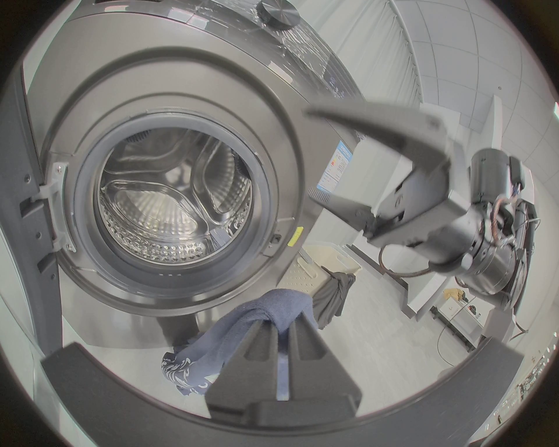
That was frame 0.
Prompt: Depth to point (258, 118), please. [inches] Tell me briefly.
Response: Estimated at 7.0 inches.

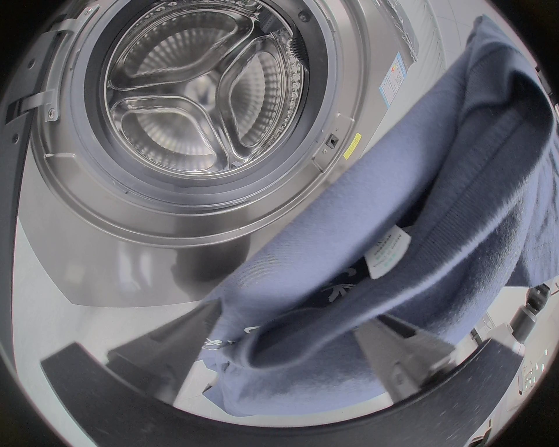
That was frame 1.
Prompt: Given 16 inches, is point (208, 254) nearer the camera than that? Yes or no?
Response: yes

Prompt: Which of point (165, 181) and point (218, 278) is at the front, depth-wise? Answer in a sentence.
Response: Point (165, 181) is the nearer one.

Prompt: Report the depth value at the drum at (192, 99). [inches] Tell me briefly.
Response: Somewhere near 11.0 inches.

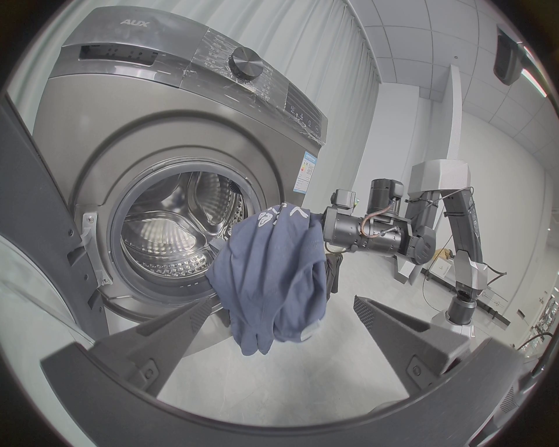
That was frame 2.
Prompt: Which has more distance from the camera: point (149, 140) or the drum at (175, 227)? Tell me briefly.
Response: The drum at (175, 227), by depth.

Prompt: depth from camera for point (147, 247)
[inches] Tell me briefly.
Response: Depth: 15.7 inches.

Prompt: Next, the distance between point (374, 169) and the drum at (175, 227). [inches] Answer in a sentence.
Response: I get 101.7 inches.

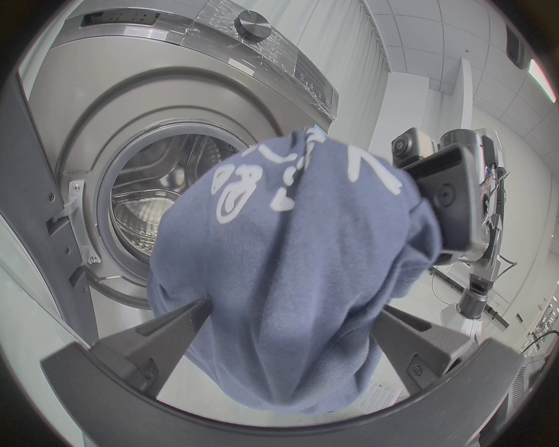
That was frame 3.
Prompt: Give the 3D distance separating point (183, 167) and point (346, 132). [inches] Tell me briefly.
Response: Estimated: 63.4 inches.

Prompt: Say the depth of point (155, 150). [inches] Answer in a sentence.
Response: I'd estimate 13.0 inches.

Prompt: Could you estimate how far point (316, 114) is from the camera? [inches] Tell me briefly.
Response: Approximately 11.6 inches.

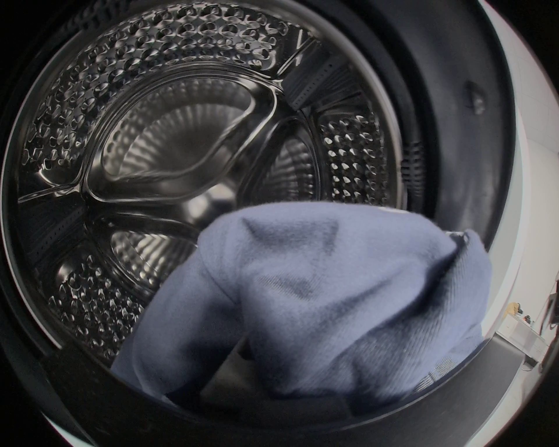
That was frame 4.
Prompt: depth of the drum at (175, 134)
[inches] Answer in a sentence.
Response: Its depth is about 7.3 inches.

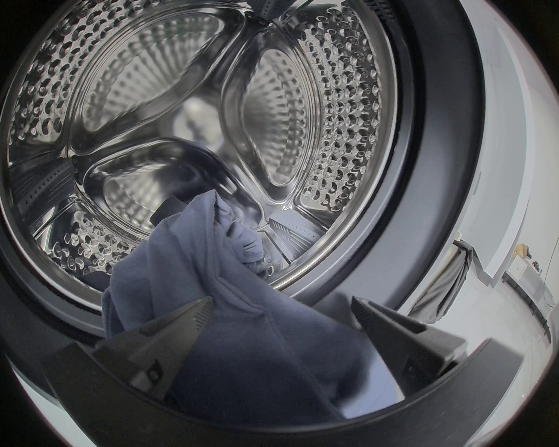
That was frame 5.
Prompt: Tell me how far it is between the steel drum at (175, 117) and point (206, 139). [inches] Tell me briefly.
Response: Estimated: 2.5 inches.

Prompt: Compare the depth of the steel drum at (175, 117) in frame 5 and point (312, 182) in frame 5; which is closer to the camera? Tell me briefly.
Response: Closer: the steel drum at (175, 117) in frame 5

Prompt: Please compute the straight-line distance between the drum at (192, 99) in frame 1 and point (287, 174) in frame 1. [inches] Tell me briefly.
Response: Somewhere around 13.2 inches.

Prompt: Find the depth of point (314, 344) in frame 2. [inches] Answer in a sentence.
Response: Its depth is about 22.1 inches.

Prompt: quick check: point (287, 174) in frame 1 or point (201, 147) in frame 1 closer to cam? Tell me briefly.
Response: Looks like point (287, 174) in frame 1.

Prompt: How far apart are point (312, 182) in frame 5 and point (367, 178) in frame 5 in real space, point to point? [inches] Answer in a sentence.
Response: It comes to 8.1 inches.

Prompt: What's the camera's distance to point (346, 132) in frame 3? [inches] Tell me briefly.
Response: 54.2 inches.

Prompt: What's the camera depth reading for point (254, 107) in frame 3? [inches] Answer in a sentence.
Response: Its depth is about 8.3 inches.

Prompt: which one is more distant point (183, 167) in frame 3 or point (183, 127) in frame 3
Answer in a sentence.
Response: That's point (183, 167) in frame 3.

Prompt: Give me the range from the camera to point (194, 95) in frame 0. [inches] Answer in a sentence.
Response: I'd say 4.9 inches.

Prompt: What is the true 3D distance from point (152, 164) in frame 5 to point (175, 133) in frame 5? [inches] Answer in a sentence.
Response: I'd say 2.6 inches.

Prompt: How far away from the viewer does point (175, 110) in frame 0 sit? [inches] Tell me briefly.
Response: About 4.8 inches.

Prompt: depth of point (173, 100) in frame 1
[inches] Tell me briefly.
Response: Roughly 10.1 inches.

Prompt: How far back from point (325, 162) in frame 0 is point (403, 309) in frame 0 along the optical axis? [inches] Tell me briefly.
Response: Roughly 35.9 inches.

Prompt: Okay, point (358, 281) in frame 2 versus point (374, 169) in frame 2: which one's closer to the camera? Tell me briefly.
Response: Point (358, 281) in frame 2, it seems.

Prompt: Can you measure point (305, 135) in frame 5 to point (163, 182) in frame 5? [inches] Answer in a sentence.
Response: It comes to 12.2 inches.

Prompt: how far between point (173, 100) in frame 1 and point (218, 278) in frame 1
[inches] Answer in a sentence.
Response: I'd say 17.6 inches.

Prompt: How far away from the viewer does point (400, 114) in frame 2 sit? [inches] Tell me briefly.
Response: Roughly 64.9 inches.

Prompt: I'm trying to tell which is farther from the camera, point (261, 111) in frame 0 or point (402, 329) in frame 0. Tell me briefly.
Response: Probably point (402, 329) in frame 0.

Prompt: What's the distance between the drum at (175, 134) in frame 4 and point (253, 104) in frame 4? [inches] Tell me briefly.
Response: Estimated: 5.8 inches.

